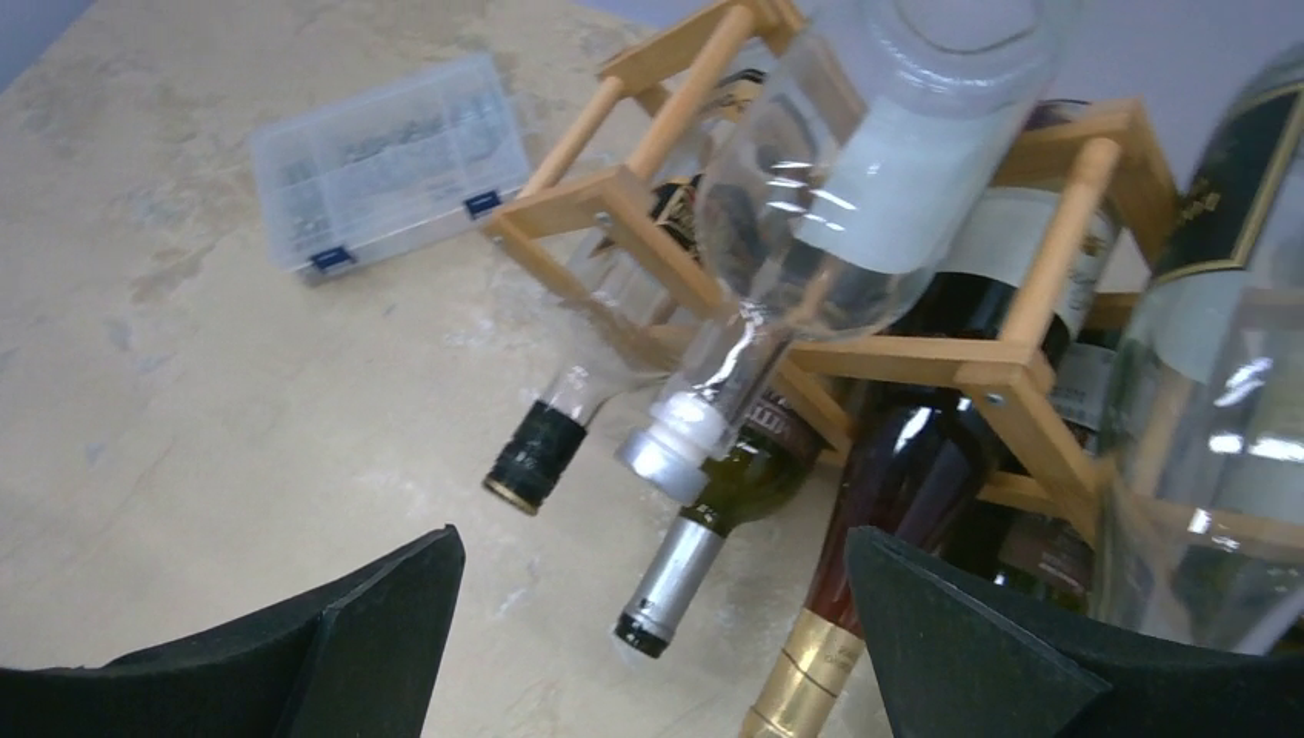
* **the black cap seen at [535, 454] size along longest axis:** 43 millimetres
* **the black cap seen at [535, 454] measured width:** 27 millimetres
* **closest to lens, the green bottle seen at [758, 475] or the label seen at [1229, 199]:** the label
